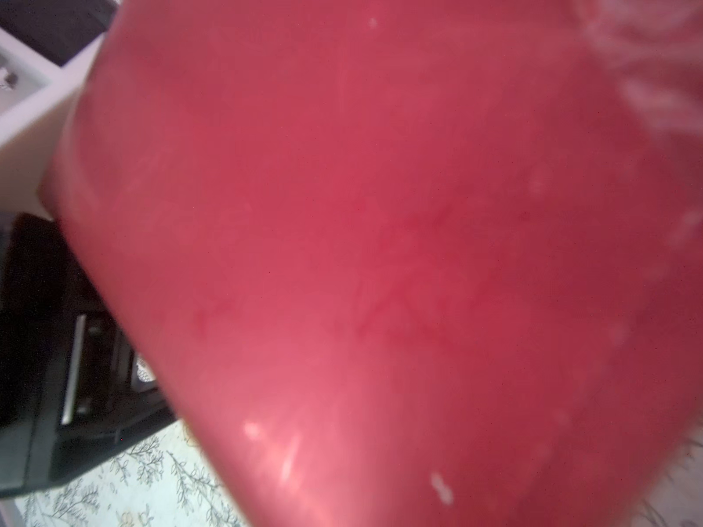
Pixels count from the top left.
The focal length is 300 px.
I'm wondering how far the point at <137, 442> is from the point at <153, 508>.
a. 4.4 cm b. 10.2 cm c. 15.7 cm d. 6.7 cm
b
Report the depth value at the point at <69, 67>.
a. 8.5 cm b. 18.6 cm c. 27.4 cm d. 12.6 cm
a
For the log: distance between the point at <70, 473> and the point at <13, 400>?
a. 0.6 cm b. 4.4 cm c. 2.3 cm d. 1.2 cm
c
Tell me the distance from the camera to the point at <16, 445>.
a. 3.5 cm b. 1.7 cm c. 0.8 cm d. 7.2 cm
d
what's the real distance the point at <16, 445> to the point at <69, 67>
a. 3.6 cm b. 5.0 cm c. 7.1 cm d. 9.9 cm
d
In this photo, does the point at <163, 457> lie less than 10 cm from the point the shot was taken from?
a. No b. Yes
a
